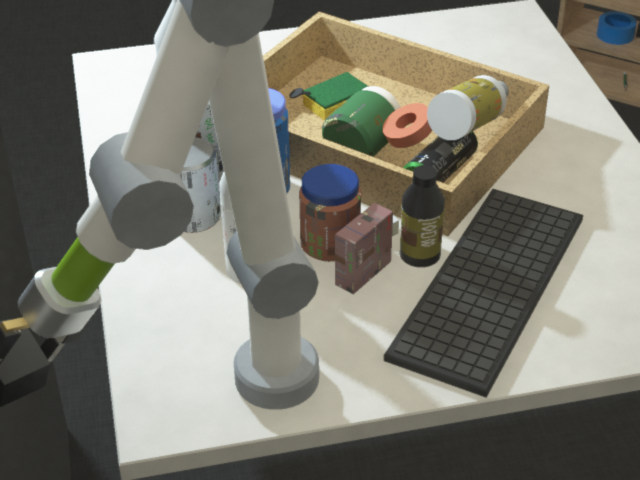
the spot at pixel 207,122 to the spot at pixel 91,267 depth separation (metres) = 0.46
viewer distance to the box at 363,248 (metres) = 1.46
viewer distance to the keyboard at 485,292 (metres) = 1.47
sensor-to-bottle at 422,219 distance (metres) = 1.48
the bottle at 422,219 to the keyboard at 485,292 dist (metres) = 0.12
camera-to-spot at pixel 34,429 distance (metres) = 1.83
